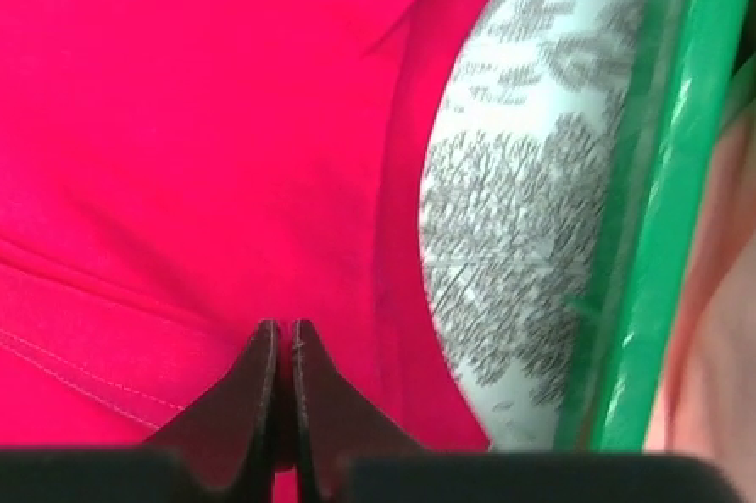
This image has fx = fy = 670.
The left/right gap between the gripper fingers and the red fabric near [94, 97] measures 0.06 m to the left.
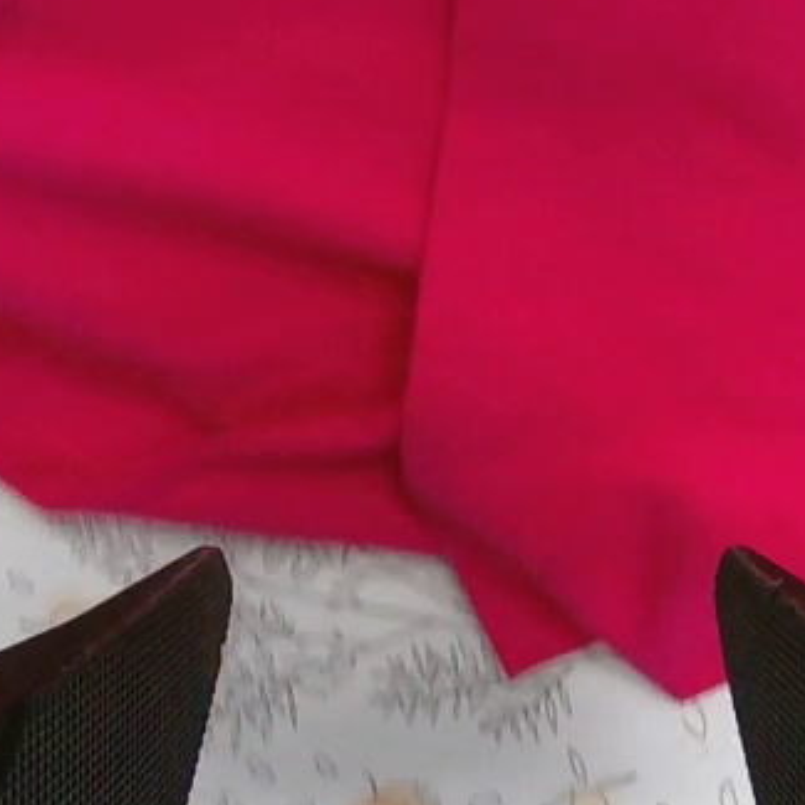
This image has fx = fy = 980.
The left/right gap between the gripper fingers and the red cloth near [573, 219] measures 0.02 m to the right.
